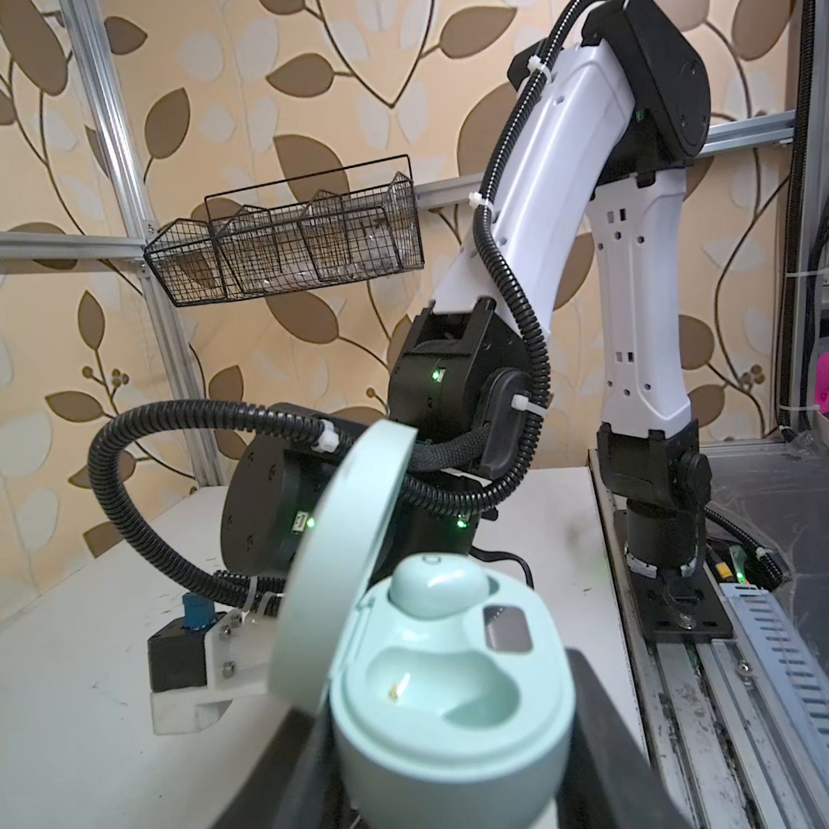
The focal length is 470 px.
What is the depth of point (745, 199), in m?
0.649
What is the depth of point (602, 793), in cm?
6.5
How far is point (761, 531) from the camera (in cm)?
49.4
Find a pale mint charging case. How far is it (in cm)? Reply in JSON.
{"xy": [438, 656], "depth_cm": 7.5}
